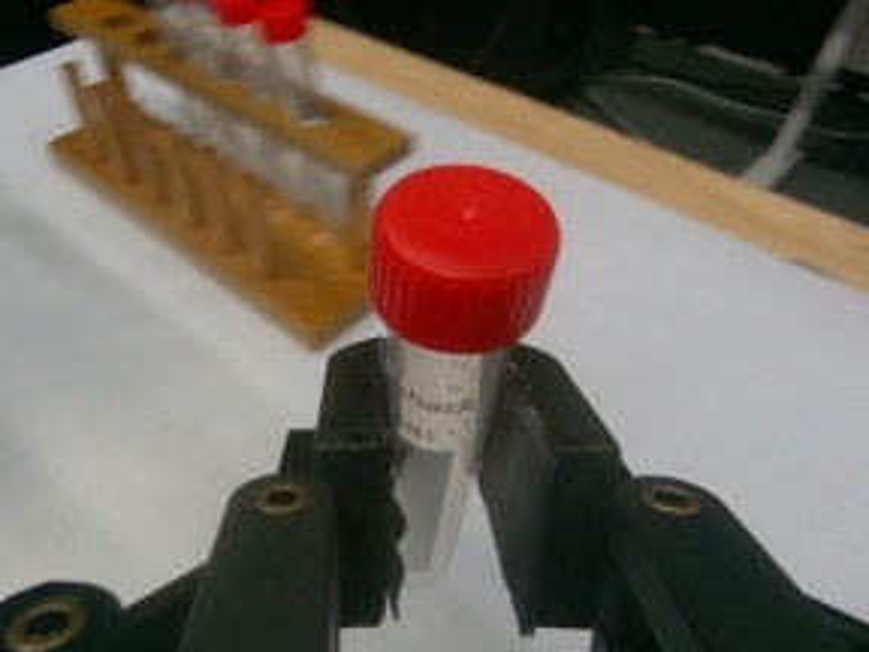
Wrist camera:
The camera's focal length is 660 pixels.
Question: Before grasping, the arm should get the wooden rack @ (288, 255) into the image centre. Should the camera yaw right or left?
Answer: left

Question: Is there more horizontal room between the wooden rack @ (288, 255) and the right edge of the photo than between it and the left edge?
Answer: yes

